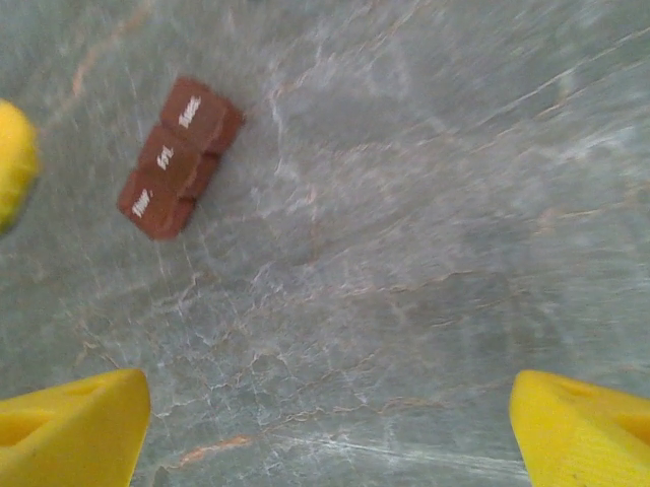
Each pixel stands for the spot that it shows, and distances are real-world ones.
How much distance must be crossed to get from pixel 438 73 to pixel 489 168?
5.1 cm

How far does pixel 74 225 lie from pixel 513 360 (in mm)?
283

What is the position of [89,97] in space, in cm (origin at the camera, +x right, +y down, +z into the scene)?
(-16.2, -9.7, 26.7)

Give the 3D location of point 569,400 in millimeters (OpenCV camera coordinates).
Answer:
(45, 30, 74)

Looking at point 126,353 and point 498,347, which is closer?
point 498,347

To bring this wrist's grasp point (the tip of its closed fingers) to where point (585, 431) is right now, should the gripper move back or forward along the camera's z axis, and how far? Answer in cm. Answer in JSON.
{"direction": "back", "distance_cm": 2.6}

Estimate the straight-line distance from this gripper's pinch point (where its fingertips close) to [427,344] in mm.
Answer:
103

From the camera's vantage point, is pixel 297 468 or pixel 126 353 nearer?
pixel 297 468

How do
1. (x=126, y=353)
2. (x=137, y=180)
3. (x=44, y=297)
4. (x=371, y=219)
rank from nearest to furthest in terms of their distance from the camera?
(x=371, y=219) → (x=137, y=180) → (x=126, y=353) → (x=44, y=297)

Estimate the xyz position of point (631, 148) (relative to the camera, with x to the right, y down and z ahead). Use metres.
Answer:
(0.120, -0.036, 0.156)

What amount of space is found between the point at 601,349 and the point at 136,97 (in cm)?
28.5

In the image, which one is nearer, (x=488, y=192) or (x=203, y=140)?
(x=488, y=192)

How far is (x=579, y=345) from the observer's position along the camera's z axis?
6.39 inches

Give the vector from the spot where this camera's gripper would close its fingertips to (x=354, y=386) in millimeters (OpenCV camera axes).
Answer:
(13, 38, 105)

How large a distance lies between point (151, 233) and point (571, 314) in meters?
0.21

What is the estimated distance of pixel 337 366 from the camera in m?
0.20

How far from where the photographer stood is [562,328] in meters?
0.17

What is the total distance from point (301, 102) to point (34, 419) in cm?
17.8

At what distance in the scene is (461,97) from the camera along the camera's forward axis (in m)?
0.18

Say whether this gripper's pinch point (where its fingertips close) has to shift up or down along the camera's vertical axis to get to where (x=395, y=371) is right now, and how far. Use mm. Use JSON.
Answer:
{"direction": "down", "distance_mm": 28}

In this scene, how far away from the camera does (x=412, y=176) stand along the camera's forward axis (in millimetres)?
187

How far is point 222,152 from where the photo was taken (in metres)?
0.22

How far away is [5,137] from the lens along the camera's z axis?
16.9 centimetres

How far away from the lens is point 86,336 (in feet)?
0.88

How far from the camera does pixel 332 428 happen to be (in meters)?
0.20

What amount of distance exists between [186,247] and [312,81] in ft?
0.39

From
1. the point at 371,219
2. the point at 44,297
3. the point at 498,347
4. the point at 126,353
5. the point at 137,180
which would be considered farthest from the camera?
the point at 44,297
